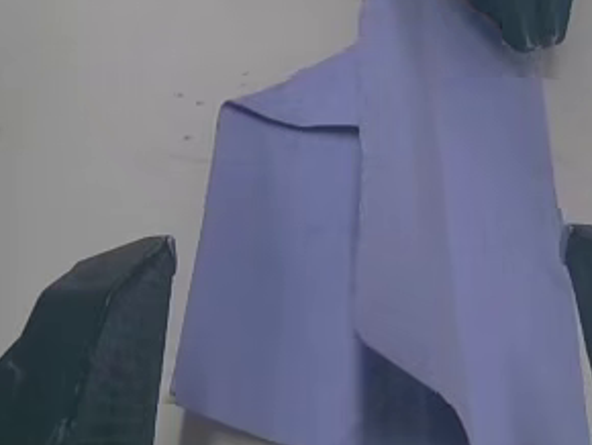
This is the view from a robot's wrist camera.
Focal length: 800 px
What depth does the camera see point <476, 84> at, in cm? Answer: Roughly 17.7 centimeters.
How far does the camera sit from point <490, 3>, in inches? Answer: Roughly 7.0 inches.
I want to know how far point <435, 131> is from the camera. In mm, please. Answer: Roughly 168 millimeters.
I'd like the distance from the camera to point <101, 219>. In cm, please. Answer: Roughly 15.7 centimeters.
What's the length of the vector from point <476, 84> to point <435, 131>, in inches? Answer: Roughly 0.7 inches.
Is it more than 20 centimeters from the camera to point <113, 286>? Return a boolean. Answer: False
